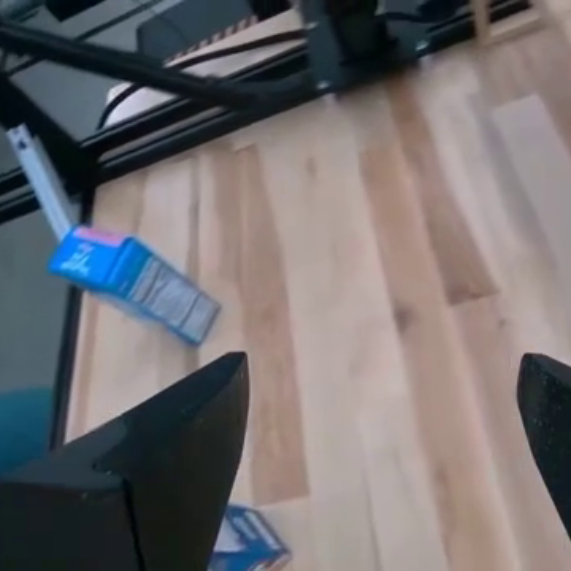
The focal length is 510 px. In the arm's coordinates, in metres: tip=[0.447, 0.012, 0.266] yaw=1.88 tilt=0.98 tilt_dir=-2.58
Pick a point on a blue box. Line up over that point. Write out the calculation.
Blue box: pixel (102, 260)
Spot straight below the gripper: (501, 535)
Gap right in the image ≈ -0.241 m
Gap up in the image ≈ 0.177 m
Image right, in the arm's axes = (cos(yaw), sin(yaw)) = (cos(1.88), sin(1.88)) = (-0.304, 0.953)
Image up, in the arm's axes = (-sin(yaw), cos(yaw)) = (-0.953, -0.304)
Move = gap right × image right + gap up × image up = -0.241 × (-0.304, 0.953) + 0.177 × (-0.953, -0.304) = (-0.095, -0.283) m
Goal = tip + move = (0.447, 0.012) + (-0.095, -0.283) = (0.352, -0.271) m
Distance to move = √((-0.095)² + (-0.283)²) = 0.299 m
Lined up already (within 0.02 m)? 0.299 ≥ 0.02, so no
